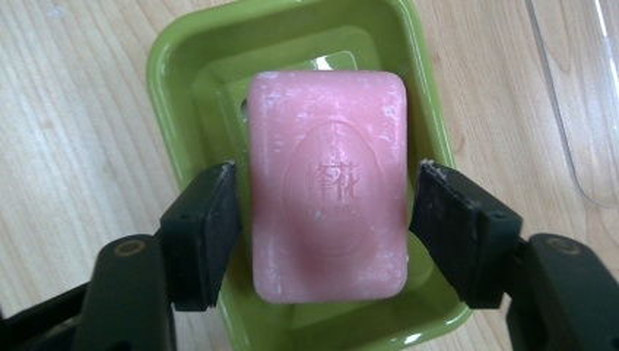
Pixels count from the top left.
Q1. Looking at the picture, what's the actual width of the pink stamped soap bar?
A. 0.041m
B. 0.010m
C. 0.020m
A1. A.

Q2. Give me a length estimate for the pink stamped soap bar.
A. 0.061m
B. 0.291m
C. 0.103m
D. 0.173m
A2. A.

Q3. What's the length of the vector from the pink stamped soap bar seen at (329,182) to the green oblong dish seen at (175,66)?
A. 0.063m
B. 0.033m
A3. A.

